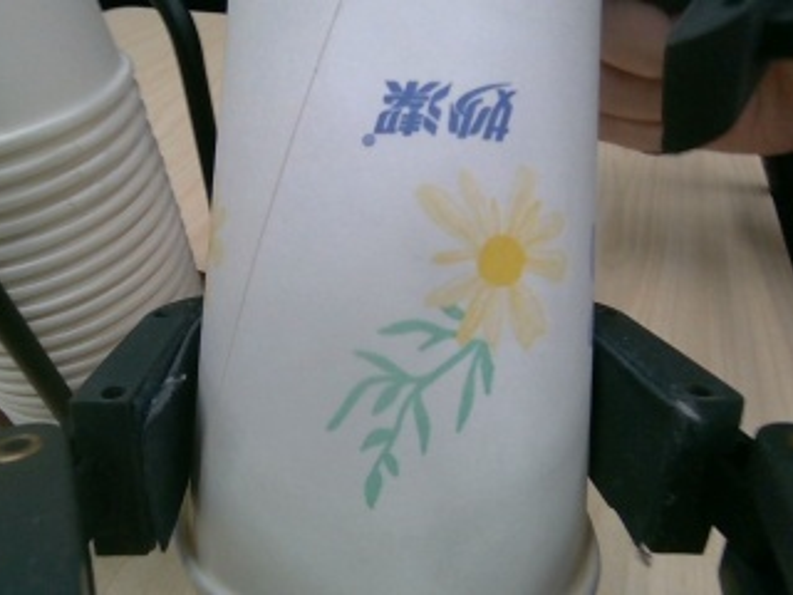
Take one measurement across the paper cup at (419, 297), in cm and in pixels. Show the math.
Physical span ≈ 4.6 cm
Opposite edges: (210, 296), (592, 298)
Span in pixels = √((592 - 210)² + (298 - 296)²) = 382 px
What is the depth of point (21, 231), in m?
0.111
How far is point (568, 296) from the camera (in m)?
0.061
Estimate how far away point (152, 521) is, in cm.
6.3
